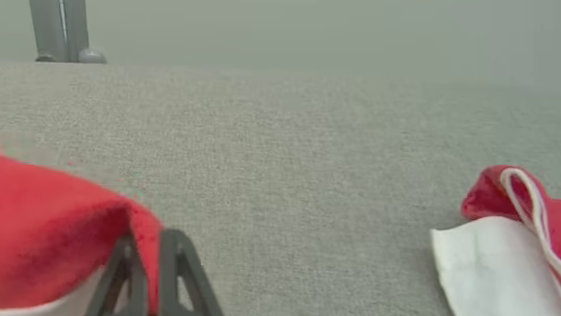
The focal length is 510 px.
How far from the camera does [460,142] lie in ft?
1.104

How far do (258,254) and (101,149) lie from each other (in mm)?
107

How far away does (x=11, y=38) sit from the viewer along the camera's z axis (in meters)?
0.640

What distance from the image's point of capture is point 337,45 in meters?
0.706

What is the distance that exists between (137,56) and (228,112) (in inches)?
15.96

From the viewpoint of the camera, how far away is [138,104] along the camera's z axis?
0.321 meters

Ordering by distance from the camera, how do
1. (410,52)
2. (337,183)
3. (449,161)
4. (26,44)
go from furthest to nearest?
1. (410,52)
2. (26,44)
3. (449,161)
4. (337,183)

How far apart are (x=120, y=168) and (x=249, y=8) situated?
17.82 inches

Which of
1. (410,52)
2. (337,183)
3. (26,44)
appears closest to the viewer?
(337,183)

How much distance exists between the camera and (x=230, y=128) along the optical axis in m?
0.309

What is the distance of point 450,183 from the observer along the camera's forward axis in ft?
0.972

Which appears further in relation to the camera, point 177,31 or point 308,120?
point 177,31

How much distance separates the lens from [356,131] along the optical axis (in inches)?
12.81

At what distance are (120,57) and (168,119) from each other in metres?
0.419

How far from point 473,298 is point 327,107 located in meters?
0.163

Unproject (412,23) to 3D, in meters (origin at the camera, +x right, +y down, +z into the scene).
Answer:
(0.151, -0.160, 0.699)

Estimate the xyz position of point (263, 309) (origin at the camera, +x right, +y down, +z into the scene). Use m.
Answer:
(-0.006, 0.058, 0.201)

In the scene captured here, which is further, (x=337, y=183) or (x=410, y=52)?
(x=410, y=52)

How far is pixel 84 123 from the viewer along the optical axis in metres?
0.288

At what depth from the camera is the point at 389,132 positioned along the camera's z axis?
0.332 metres

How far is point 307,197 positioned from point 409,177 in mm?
60

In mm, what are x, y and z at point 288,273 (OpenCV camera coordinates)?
(3, 48, 218)

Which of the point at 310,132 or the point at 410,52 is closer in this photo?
the point at 310,132
